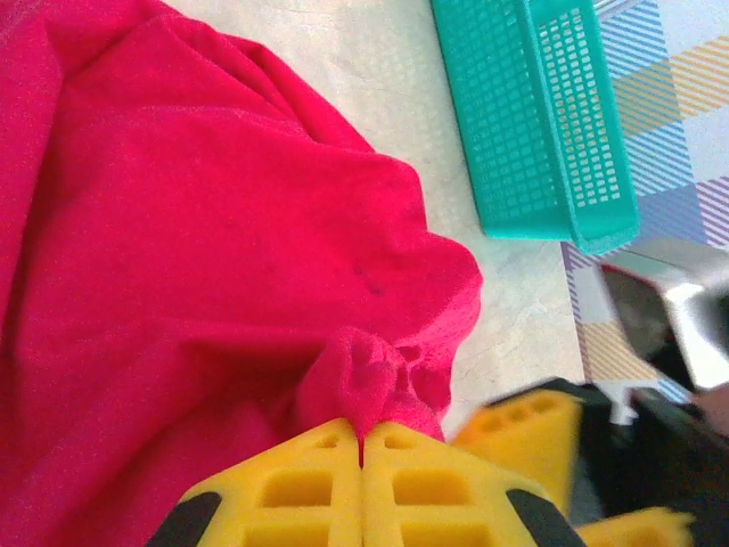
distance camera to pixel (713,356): 13.0 cm.
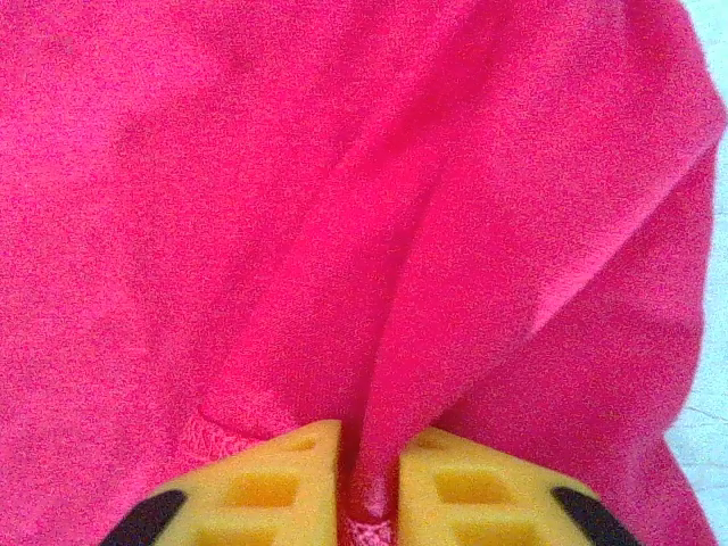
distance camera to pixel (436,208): 8.9 cm.
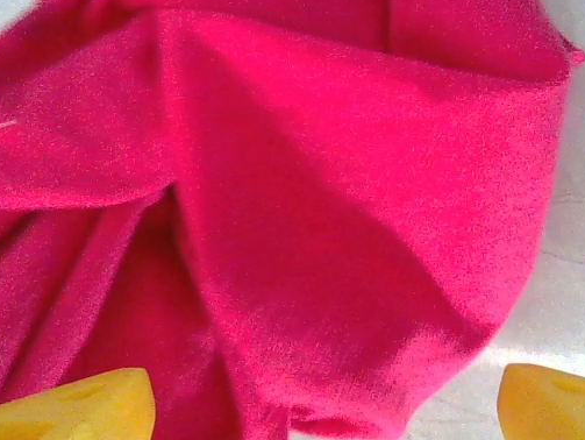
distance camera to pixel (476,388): 19.4 cm.
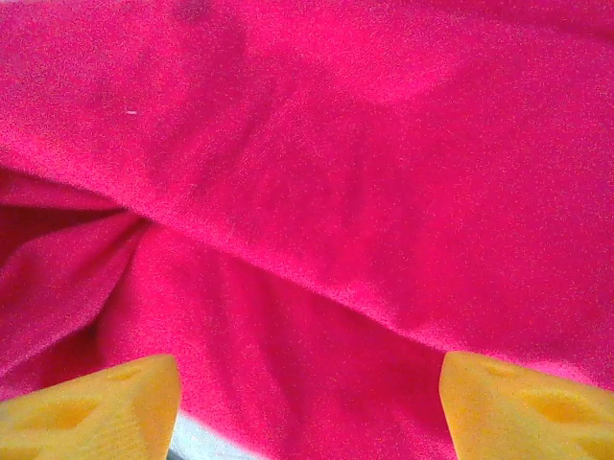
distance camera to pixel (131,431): 7.1 cm.
